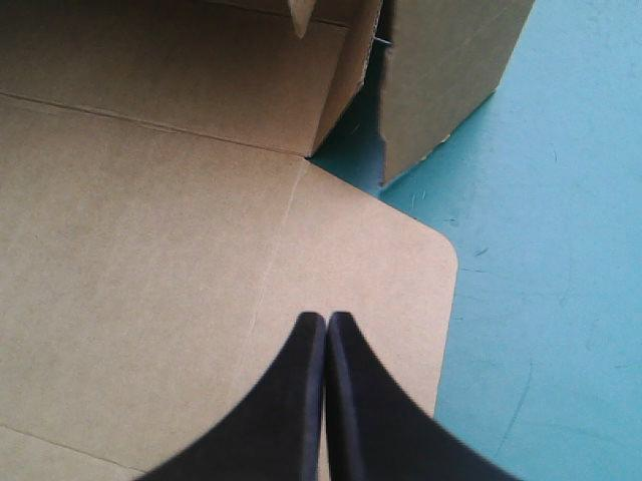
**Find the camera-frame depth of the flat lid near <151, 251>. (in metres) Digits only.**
0.275

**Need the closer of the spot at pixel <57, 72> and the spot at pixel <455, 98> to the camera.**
spot at pixel <455, 98>

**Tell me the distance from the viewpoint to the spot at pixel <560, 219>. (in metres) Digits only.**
0.269

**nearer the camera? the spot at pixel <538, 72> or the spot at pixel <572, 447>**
spot at pixel <572, 447>

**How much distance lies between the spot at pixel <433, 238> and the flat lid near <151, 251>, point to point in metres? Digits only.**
0.155

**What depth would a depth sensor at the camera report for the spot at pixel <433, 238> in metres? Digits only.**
0.269

